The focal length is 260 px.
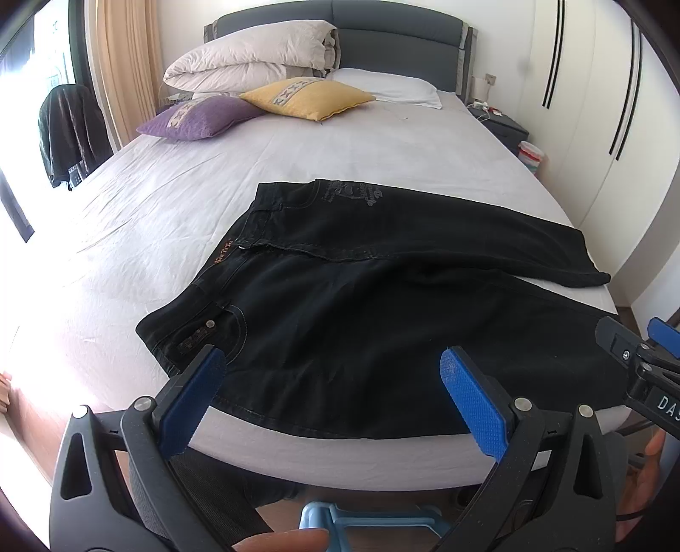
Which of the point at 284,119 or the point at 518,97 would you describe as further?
the point at 518,97

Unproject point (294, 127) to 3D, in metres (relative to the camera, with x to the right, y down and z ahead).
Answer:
(-0.150, -0.592, 0.911)

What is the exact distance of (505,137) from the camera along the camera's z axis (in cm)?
147.5

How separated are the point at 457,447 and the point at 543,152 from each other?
2.29 meters

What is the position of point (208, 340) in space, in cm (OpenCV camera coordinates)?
(-17.6, 8.8, 33.6)

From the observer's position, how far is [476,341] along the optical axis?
34.3 centimetres

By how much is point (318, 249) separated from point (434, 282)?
0.667ft

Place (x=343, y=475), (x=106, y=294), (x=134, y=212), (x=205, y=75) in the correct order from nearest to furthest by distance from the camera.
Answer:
(x=343, y=475)
(x=106, y=294)
(x=134, y=212)
(x=205, y=75)

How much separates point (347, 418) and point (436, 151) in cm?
89.2

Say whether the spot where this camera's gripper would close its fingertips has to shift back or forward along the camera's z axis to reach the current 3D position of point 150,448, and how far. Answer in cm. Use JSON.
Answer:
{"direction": "back", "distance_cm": 8.3}

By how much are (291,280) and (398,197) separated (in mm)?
312

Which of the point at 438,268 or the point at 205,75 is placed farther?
the point at 205,75

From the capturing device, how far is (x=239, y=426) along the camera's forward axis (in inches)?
11.28

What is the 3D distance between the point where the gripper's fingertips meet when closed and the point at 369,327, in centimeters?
24.0

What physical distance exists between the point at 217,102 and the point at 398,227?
39.37 inches

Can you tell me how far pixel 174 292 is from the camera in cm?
42.1

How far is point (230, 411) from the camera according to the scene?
0.28 m

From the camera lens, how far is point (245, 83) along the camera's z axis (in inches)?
55.36

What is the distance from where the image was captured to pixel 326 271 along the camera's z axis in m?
0.42

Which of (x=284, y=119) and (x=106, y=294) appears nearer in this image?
(x=106, y=294)

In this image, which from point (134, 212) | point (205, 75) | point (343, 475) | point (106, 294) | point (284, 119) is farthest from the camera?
point (205, 75)

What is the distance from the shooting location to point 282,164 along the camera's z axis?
2.317 feet

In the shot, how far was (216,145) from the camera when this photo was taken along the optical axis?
2.746ft

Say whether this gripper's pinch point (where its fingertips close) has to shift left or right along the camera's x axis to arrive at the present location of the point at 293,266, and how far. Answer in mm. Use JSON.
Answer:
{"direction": "left", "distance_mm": 65}

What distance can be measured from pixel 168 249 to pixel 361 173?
0.52 metres

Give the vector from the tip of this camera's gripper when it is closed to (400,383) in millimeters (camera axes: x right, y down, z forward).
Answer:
(86, 99, 180)

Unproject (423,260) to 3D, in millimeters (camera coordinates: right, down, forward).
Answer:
(152, -29, 424)
